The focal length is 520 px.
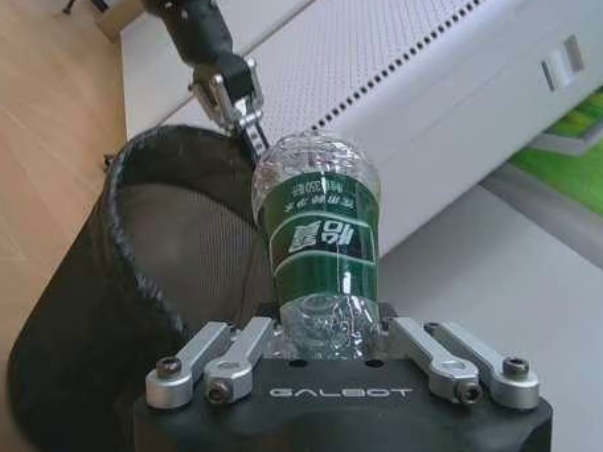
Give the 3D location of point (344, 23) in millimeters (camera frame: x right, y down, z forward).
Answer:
(84, -397, 985)

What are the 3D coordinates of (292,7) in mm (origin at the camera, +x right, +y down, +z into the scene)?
(-21, -528, 1211)

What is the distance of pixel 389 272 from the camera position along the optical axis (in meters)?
1.167

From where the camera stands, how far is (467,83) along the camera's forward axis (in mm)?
798

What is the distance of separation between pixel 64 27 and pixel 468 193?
152.3cm

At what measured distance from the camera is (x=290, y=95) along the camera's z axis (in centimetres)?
90.1

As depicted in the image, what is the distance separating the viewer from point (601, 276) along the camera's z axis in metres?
0.888

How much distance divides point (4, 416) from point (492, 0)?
2.691ft

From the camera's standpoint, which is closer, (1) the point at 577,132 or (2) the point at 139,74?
(1) the point at 577,132

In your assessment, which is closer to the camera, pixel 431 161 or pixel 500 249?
pixel 431 161

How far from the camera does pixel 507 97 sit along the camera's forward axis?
2.737ft

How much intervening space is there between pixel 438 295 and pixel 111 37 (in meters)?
2.013

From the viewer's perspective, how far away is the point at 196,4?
395mm

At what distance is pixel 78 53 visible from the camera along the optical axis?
1.715 meters

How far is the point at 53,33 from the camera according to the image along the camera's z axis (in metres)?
1.621

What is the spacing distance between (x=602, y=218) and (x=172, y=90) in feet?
3.328
